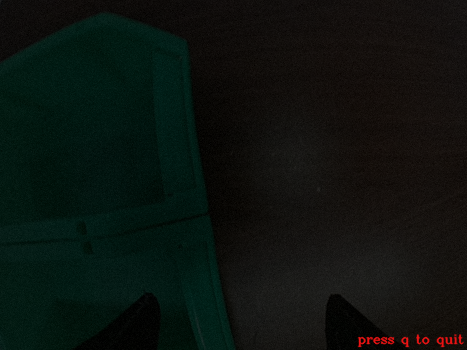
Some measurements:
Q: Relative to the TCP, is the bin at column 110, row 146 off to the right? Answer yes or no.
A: No
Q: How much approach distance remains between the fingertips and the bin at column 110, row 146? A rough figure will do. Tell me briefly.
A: Approx. 0.11 m.
